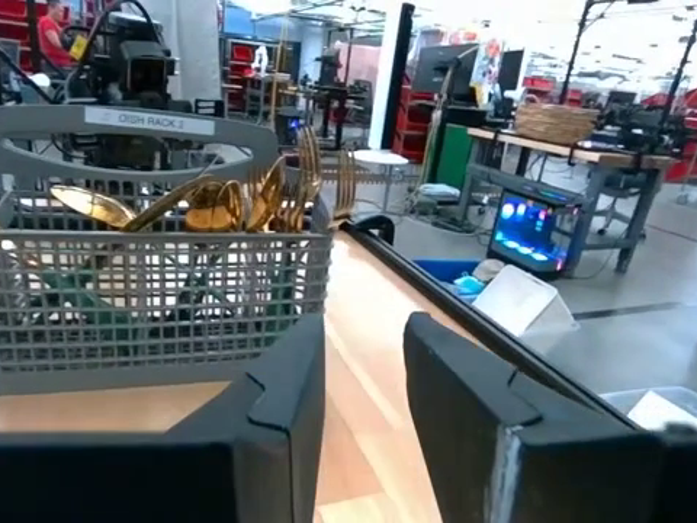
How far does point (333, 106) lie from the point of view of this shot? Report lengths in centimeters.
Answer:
Maybe 509.7 centimeters.
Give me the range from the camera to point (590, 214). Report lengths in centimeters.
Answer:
351.8 centimeters, roughly.
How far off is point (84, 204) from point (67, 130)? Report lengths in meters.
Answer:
Around 0.071 meters, point to point.
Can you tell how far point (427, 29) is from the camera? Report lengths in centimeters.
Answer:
Maybe 495.8 centimeters.
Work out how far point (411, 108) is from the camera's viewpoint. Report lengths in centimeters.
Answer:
Looks like 533.9 centimeters.
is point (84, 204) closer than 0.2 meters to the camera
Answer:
No.
